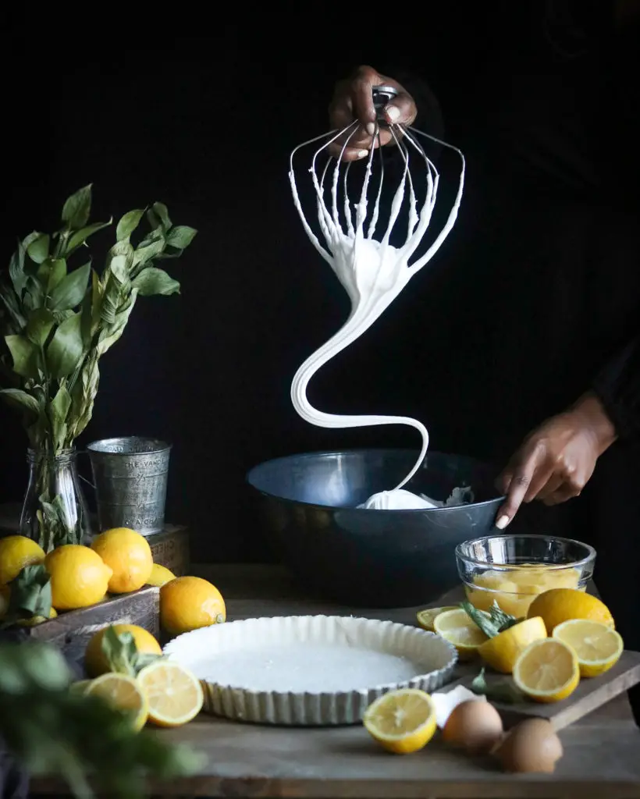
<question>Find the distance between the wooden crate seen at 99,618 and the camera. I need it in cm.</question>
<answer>130cm</answer>
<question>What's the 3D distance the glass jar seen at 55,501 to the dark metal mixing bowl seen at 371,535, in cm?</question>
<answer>30cm</answer>
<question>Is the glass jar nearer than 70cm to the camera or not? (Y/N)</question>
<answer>N</answer>
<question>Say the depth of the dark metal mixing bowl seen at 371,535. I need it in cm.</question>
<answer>143cm</answer>
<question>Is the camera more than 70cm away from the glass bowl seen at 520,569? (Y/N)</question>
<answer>Y</answer>
